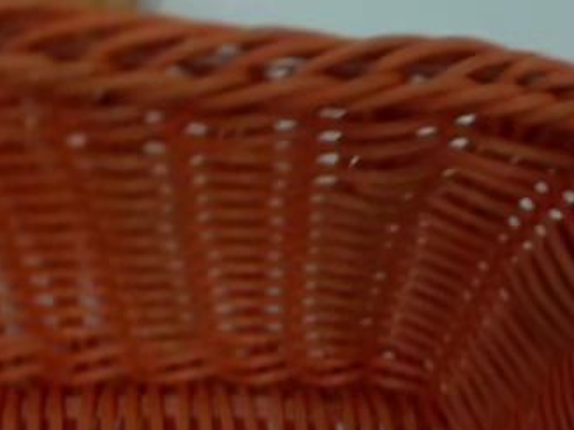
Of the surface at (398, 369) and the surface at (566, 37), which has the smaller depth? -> surface at (398, 369)
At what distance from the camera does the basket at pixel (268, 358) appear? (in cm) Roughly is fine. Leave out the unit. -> 28
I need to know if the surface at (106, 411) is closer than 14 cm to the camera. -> No.
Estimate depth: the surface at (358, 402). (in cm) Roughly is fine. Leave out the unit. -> 29
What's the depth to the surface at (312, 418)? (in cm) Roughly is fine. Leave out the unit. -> 28
